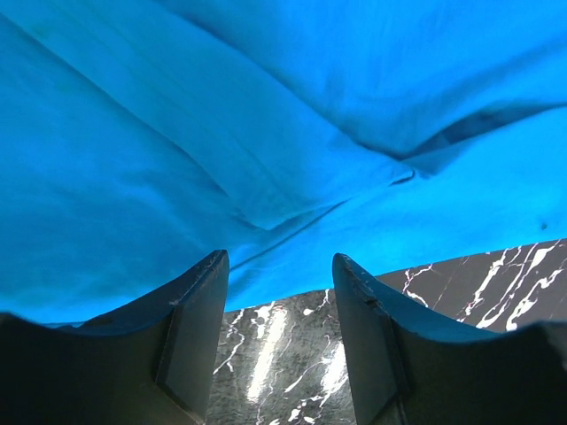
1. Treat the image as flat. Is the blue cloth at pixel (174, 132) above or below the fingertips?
above
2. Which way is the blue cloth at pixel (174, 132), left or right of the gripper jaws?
left
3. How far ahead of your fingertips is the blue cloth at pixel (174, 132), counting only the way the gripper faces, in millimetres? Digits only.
30
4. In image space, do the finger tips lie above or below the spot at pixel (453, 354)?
above
